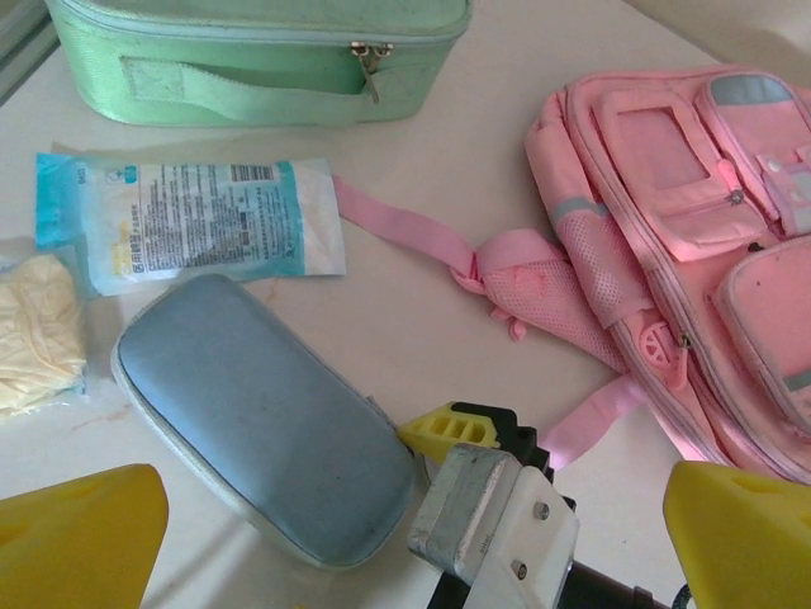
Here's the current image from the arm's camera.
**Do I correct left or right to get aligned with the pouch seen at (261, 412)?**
left

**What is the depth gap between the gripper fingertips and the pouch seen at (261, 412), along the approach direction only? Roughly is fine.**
14 centimeters

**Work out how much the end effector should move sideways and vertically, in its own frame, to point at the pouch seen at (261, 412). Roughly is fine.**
left by 8 centimeters; down by 10 centimeters

